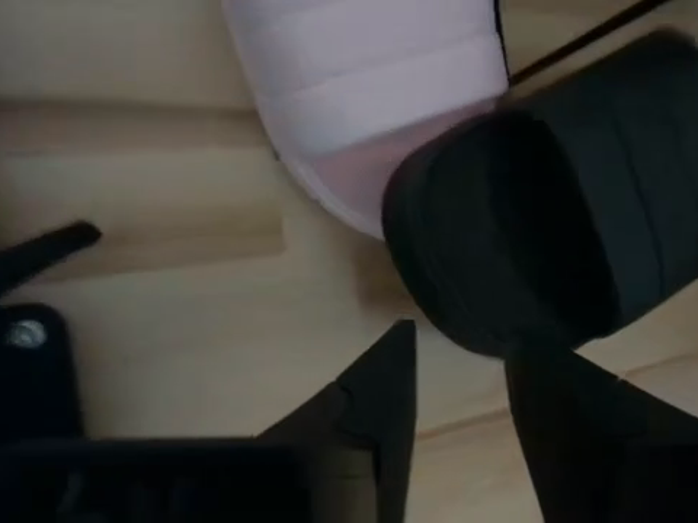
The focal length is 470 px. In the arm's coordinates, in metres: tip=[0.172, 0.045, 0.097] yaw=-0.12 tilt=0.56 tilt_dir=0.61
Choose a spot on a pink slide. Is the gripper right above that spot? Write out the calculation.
Pink slide: at (372, 71)
Going straight down, the gripper lands at: (332, 311)
Gap right in the image ≈ 0.001 m
Gap up in the image ≈ 0.091 m
Image right, in the arm's axes = (cos(yaw), sin(yaw)) = (cos(-0.12), sin(-0.12)) = (0.993, -0.120)
Image up, in the arm's axes = (-sin(yaw), cos(yaw)) = (0.120, 0.993)
Move = gap right · image right + gap up · image up = 0.001 · (0.993, -0.120) + 0.091 · (0.120, 0.993) = (0.012, 0.090) m
Target = tip + move = (0.172, 0.045) + (0.012, 0.090) = (0.184, 0.135) m
Distance to move = √(0.012² + 0.090²) = 0.091 m
Lined up (within 0.02 m)? 0.091 ≥ 0.02, so no
